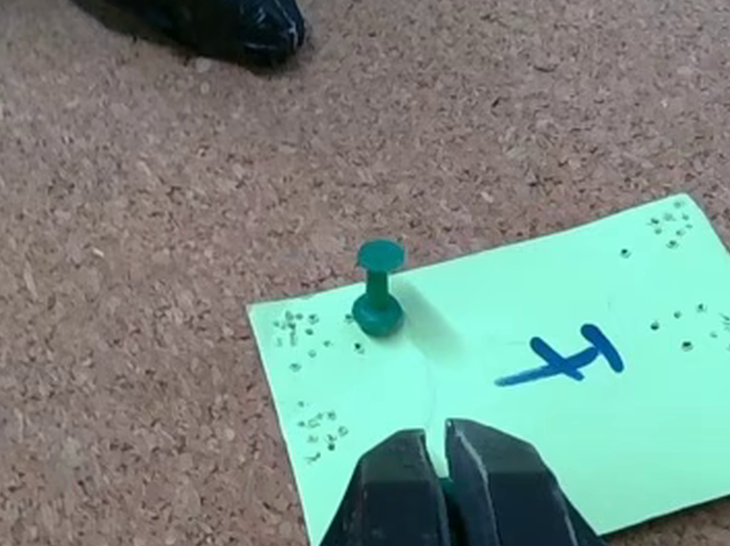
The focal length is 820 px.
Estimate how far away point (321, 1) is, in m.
0.171
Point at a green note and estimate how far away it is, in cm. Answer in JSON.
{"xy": [722, 408], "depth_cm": 11.8}
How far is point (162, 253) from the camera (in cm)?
14.0
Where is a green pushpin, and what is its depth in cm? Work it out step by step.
Position in the image: (377, 311)
Edge pixels: (376, 336), (379, 241)
Size in the image = sqrt((379 - 376)^2 + (336 - 241)^2) = 95 px
Physical size ≈ 1.5 cm
Depth = focal length * physical size / size in the image = 820 * 1.5 / 95 = 12.9 cm
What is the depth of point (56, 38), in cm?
17.2
